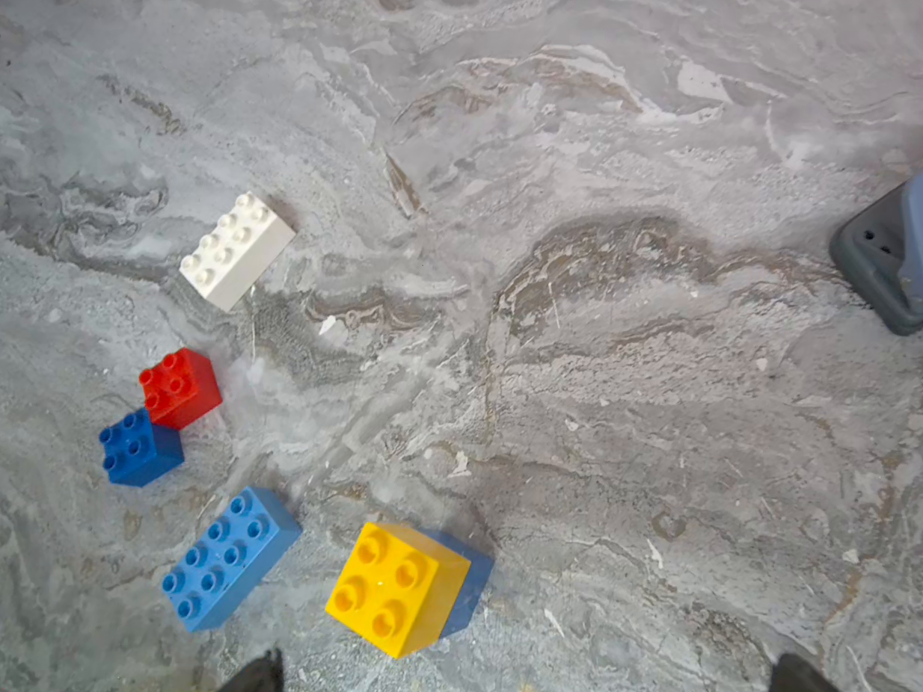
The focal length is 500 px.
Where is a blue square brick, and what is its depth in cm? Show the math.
Location: (250, 536)
Edge pixels: (203, 537), (256, 584)
Size in pixels = sqrt((256 - 203)^2 + (584 - 537)^2) = 71 px
Actual size ≈ 3.6 cm
Distance = focal length * actual size / size in pixels = 500 * 3.6 / 71 = 25.4 cm
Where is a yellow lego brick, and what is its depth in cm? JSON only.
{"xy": [399, 584], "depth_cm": 17.1}
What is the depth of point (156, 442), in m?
0.287
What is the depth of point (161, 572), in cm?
28.4
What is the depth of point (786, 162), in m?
0.272
